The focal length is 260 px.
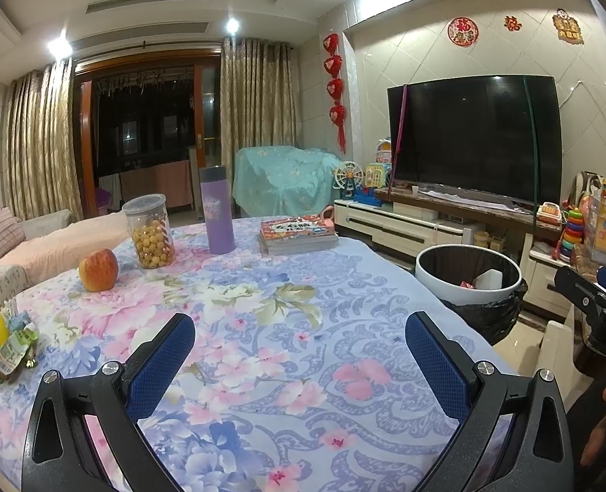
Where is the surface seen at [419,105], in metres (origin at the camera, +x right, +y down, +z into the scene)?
(0.764, -0.905, 1.354)

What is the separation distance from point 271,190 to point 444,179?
4.307 ft

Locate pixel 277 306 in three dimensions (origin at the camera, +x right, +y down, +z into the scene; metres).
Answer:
(-0.034, 0.083, 0.340)

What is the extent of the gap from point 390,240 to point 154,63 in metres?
3.017

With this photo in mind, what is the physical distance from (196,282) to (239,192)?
7.229 ft

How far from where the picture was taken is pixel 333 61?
1927 millimetres

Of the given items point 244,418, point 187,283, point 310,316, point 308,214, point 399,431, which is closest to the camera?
point 399,431

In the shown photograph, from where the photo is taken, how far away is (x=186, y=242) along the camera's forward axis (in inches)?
24.95

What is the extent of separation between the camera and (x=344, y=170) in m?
2.045

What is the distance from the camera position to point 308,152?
236.1cm

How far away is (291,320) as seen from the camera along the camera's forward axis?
1.018 ft

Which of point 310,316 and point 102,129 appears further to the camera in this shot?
point 102,129

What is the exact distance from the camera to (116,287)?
39.5 cm

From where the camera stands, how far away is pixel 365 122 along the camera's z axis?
2.059 meters

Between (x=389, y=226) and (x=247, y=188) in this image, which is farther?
(x=247, y=188)

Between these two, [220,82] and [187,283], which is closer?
[187,283]

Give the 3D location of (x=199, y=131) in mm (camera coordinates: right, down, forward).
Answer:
(-1141, -1270, 2471)

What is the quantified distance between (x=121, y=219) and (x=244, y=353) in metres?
1.966

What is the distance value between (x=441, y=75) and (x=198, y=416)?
2.038 m

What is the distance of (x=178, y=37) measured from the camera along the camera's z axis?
176.8cm

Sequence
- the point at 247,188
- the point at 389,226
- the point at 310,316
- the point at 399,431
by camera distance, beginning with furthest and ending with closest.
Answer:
the point at 247,188 → the point at 389,226 → the point at 310,316 → the point at 399,431

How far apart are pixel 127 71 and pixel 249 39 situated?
149.1 cm

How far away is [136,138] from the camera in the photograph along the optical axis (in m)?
2.765
